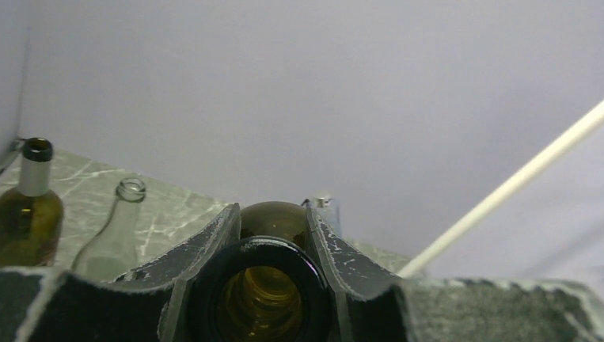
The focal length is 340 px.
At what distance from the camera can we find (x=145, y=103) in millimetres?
709

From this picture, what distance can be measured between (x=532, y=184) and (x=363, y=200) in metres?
0.459

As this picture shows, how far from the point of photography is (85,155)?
75.5 cm

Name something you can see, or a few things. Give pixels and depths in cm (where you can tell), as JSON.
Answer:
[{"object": "clear empty bottle", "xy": [109, 235]}, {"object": "dark bottle", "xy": [27, 218], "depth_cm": 38.9}]

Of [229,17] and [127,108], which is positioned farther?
[127,108]

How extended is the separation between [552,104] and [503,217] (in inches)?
12.83

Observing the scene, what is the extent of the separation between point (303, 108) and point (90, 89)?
1.456ft

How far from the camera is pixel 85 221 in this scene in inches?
25.07

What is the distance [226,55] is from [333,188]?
1.442 feet

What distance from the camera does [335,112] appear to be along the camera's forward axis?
78.5cm

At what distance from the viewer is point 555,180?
2.953 ft

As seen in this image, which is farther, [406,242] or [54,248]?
[406,242]

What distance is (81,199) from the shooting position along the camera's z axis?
666 mm

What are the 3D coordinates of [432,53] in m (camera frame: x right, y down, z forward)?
(0.274, -0.247, 0.727)

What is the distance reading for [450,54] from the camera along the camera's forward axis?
0.734m

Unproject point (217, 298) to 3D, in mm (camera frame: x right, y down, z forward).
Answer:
(-20, 30, 79)

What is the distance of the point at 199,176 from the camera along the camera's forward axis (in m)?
0.838

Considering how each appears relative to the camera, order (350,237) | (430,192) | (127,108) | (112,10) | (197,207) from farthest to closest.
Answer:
(350,237), (430,192), (197,207), (127,108), (112,10)
